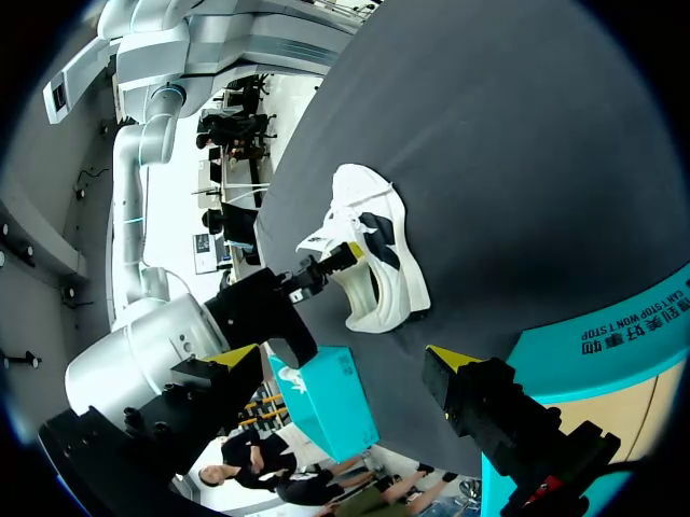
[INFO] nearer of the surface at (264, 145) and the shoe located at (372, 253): shoe located at (372, 253)
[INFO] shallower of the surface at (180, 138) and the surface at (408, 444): surface at (408, 444)
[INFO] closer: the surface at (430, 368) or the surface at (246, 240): surface at (430, 368)
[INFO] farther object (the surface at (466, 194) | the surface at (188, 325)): surface at (466, 194)
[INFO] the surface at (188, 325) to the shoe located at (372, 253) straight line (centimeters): 23.8
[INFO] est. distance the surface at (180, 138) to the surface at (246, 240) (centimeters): 299.3
